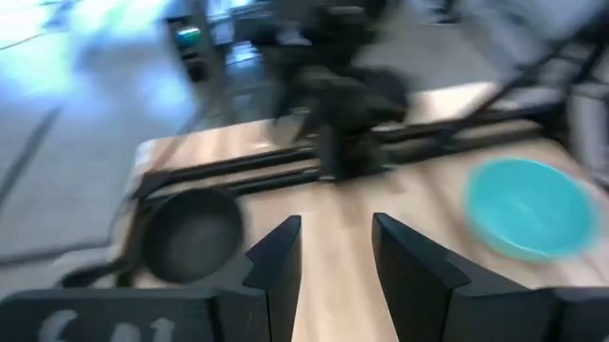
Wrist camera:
> Along the gripper's pointing direction, would the bowl located at (531, 212) lie beyond a 0.6 metres advance?
(a) Yes
(b) No
(b)
> The bowl located at (531, 212) sideways from the fingers: how far?
(a) 0.306 metres right
(b) 0.306 metres left
(a)
